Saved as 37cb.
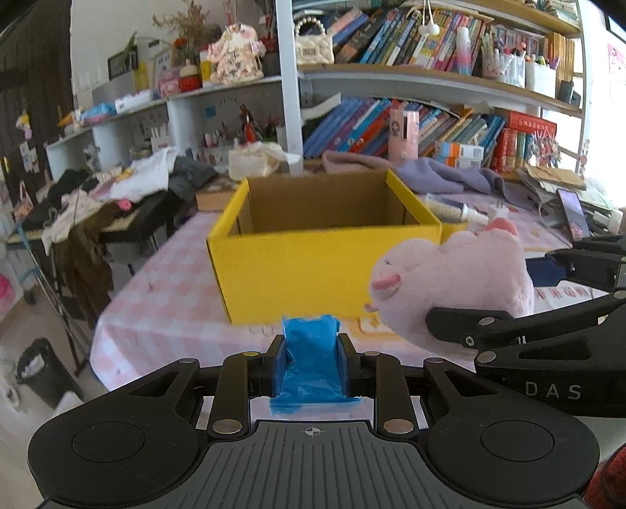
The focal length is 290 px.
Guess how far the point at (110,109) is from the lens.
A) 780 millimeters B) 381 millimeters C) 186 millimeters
A
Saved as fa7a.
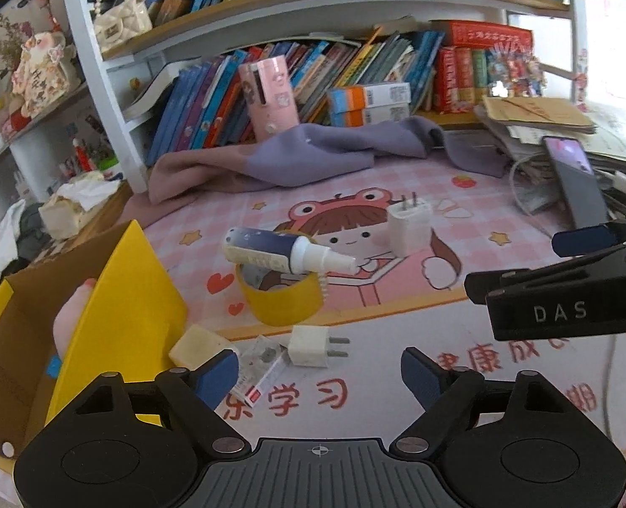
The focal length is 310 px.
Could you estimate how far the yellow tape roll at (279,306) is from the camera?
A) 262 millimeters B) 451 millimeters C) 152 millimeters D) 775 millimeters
A
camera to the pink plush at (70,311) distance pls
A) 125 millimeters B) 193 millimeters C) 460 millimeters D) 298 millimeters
B
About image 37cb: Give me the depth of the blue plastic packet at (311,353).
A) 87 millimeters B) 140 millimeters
B
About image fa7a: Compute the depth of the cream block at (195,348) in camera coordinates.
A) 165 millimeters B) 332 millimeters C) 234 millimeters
C
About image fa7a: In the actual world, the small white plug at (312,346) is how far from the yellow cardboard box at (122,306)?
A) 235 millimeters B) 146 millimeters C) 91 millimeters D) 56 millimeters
B
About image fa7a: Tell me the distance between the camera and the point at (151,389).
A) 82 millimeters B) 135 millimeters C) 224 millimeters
A
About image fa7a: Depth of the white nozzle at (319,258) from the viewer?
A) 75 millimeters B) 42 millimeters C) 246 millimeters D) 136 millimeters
C
